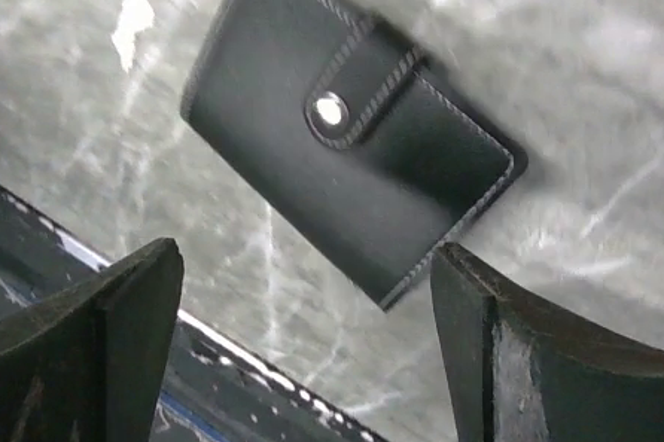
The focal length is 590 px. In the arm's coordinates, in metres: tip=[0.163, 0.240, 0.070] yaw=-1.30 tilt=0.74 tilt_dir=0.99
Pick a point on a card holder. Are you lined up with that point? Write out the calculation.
Card holder: pixel (322, 103)
Spot straight below the gripper: (384, 198)
Offset right in the image ≈ -0.020 m
Offset up in the image ≈ 0.028 m
Image right, in the arm's axes = (cos(yaw), sin(yaw)) = (cos(-1.30), sin(-1.30)) = (0.267, -0.964)
Image up, in the arm's axes = (-sin(yaw), cos(yaw)) = (0.964, 0.267)
Move = offset right × image right + offset up × image up = -0.020 × (0.267, -0.964) + 0.028 × (0.964, 0.267) = (0.022, 0.027) m
New position = tip + move = (0.163, 0.240) + (0.022, 0.027) = (0.185, 0.267) m
Distance to move = √(0.022² + 0.027²) = 0.035 m
Lined up (within 0.02 m)? 0.035 ≥ 0.02, so no
